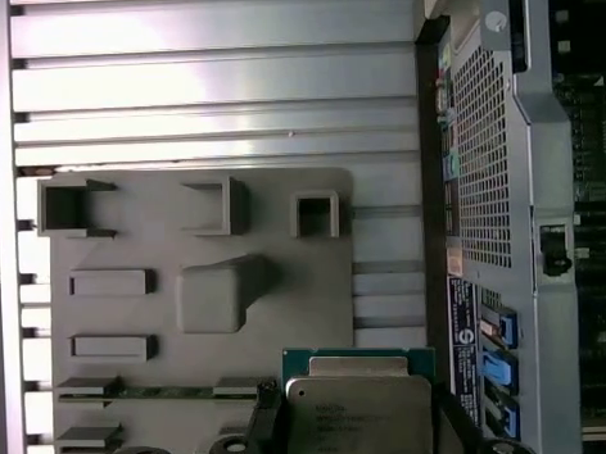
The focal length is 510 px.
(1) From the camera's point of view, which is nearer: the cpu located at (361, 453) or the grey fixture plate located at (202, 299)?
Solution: The cpu.
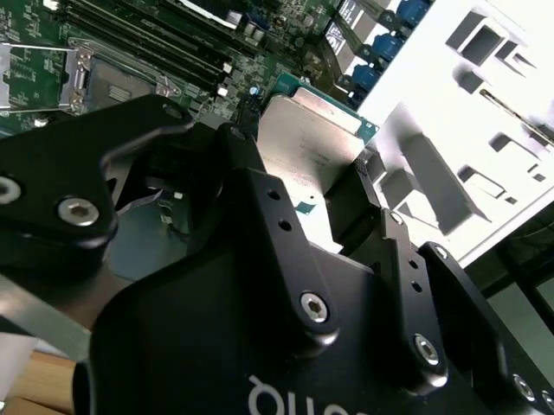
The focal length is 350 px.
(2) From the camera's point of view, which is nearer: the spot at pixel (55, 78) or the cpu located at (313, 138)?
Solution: The cpu located at (313, 138).
